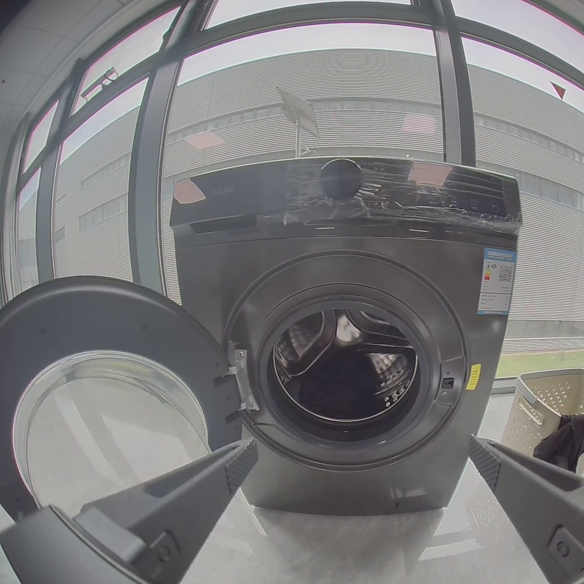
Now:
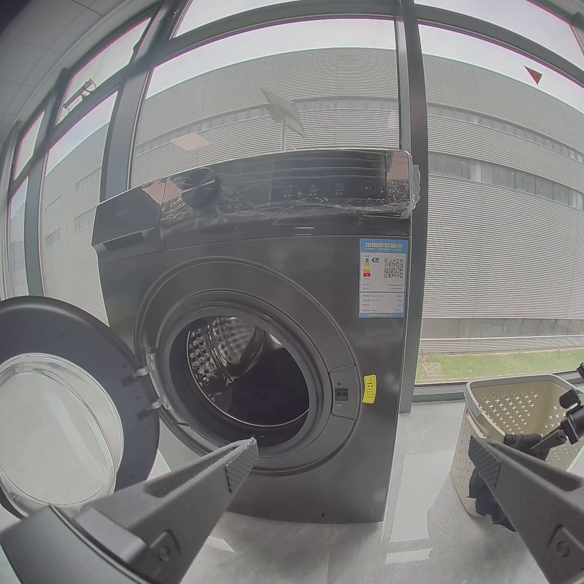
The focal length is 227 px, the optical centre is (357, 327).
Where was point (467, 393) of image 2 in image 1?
[520, 385]
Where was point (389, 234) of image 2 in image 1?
[505, 246]
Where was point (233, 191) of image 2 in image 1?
[378, 188]
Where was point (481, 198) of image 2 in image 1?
hidden
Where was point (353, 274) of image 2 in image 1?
[477, 277]
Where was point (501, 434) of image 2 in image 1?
[558, 416]
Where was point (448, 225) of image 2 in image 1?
hidden
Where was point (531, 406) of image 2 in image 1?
[564, 396]
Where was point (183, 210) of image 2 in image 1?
[318, 198]
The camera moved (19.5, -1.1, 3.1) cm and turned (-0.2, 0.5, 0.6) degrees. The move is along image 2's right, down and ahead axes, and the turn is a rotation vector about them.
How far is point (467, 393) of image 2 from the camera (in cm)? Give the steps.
In image 1: (520, 385)
Lens distortion: too large to triangulate
Depth by eye ≈ 56.6 cm
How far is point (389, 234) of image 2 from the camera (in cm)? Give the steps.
In image 1: (505, 246)
Lens distortion: too large to triangulate
Depth by eye ≈ 29.1 cm
